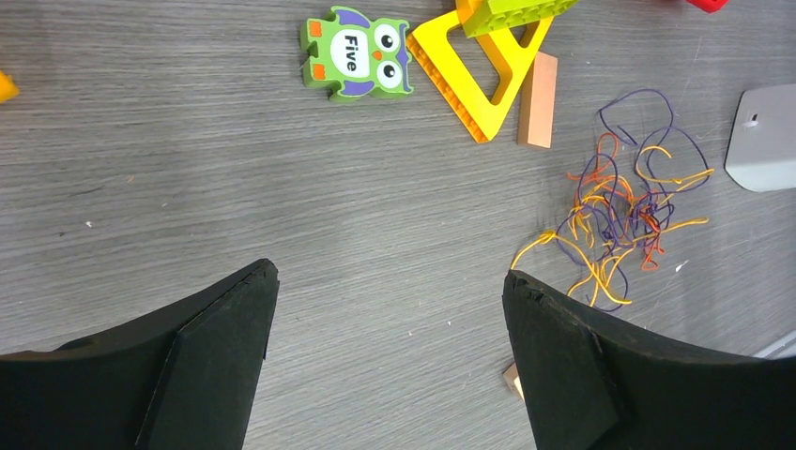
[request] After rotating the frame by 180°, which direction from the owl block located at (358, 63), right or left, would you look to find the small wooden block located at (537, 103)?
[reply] left
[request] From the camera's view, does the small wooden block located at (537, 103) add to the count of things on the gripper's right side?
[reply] yes
